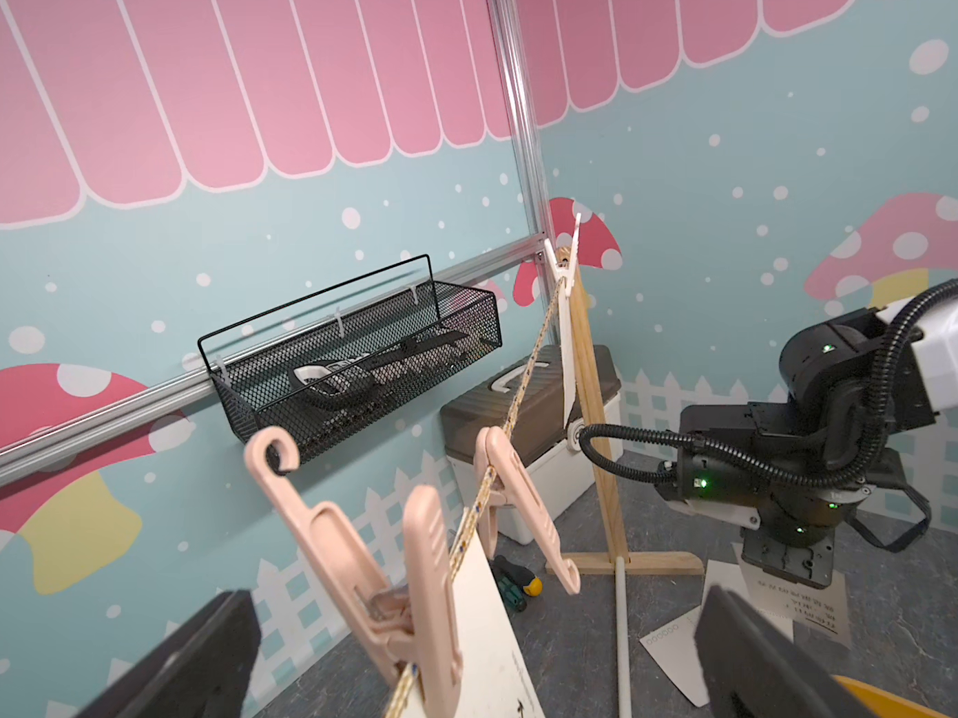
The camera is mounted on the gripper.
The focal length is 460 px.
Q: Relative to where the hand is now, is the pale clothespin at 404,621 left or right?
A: From what I can see, left.
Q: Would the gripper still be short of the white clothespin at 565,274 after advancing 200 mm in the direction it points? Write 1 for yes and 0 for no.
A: 1
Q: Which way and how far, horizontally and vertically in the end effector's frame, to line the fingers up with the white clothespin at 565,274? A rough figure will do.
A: The gripper should go 9 cm right and 5 cm down.
